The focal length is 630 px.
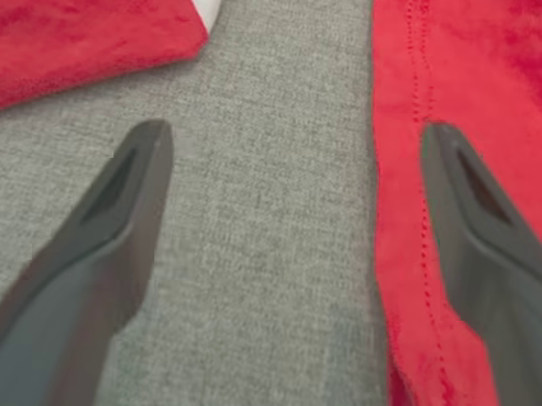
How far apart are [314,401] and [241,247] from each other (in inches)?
1.45

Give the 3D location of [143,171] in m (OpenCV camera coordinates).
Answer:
(-0.019, -0.005, 0.093)

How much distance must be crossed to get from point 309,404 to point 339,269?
30mm

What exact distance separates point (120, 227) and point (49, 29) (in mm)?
87

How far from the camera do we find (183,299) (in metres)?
0.142

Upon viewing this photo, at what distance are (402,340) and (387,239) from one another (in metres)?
0.024

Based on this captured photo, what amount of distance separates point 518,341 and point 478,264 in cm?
1.1

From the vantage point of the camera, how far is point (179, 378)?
135mm

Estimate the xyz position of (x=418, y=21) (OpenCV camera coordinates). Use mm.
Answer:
(46, -56, 186)

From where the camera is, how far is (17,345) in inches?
2.79

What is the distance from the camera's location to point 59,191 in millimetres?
150

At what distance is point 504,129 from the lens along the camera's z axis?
17.3 centimetres

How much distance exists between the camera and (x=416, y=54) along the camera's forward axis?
180mm

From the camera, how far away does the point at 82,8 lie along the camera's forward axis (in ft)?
0.493

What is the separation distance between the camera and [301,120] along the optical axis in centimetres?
16.9

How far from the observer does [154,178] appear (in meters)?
0.095

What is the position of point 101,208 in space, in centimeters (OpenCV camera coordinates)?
(-2.4, 0.1, 8.8)
